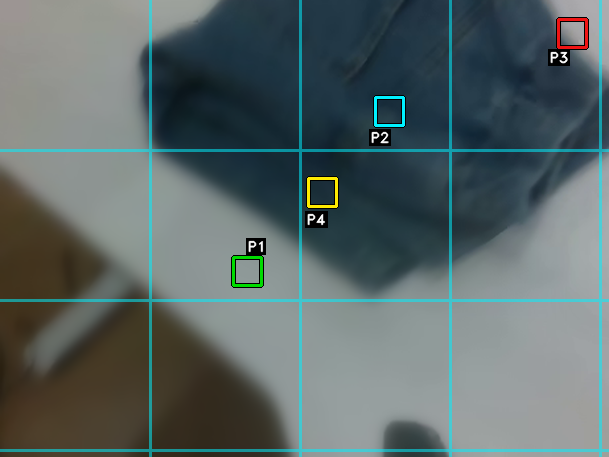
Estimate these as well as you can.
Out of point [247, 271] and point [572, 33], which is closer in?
point [247, 271]

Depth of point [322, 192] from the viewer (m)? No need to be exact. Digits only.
0.50

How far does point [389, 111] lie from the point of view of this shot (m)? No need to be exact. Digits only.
0.53

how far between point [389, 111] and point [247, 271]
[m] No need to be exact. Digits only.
0.14

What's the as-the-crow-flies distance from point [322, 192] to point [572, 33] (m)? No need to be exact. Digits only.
0.21

